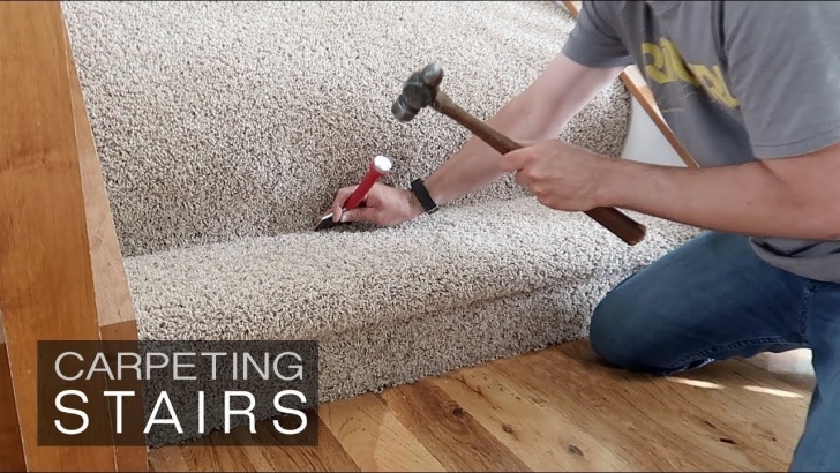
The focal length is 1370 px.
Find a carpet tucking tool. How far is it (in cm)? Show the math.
Pixel: (360, 190)
Edge pixels: (317, 230), (389, 158)
Size in pixels = sqrt((389 - 317)^2 + (230 - 158)^2) = 102 px
Real size: about 14.0 cm
Distance from the camera = focal length * real size / size in pixels = 1370 * 14.0 / 102 = 188.0 cm
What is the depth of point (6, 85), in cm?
132.2
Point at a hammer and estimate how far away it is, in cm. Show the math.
Pixel: (447, 106)
Edge pixels: (405, 81), (643, 238)
Size in pixels = sqrt((643 - 405)^2 + (238 - 81)^2) = 285 px
Real size: about 34.2 cm
Distance from the camera = focal length * real size / size in pixels = 1370 * 34.2 / 285 = 164.4 cm
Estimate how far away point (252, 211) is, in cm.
193.4
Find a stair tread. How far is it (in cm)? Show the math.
Pixel: (380, 271)
Edge pixels: (135, 303), (694, 230)
Size in pixels = sqrt((694 - 135)^2 + (303 - 230)^2) = 564 px
Real size: about 75.3 cm
Distance from the camera = focal length * real size / size in pixels = 1370 * 75.3 / 564 = 182.9 cm
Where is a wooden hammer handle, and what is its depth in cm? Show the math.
Pixel: (509, 145)
Edge pixels: (435, 99), (640, 240)
Size in pixels = sqrt((640 - 435)^2 + (240 - 99)^2) = 249 px
Real size: about 31.0 cm
Distance from the camera = focal length * real size / size in pixels = 1370 * 31.0 / 249 = 170.6 cm
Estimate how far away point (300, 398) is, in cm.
176.6
